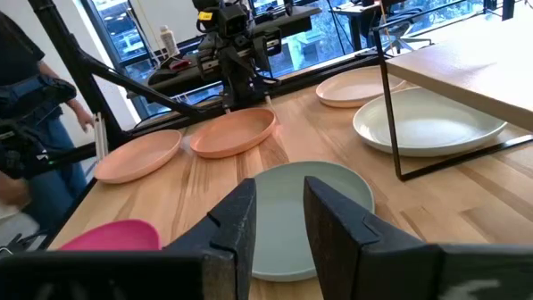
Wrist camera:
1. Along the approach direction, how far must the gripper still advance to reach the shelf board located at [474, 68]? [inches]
5.1 in
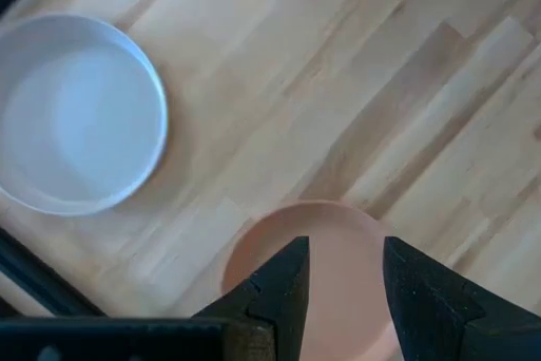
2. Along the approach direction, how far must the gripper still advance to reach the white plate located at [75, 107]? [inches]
9.6 in
